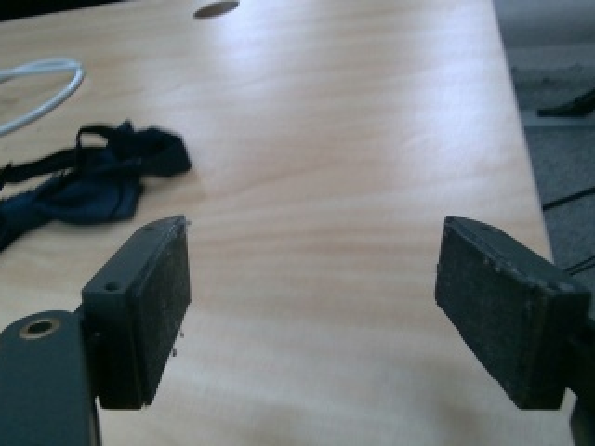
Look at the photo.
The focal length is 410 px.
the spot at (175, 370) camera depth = 13.9 cm.
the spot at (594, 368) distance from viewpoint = 6.5 cm.
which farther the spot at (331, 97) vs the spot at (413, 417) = The spot at (331, 97).
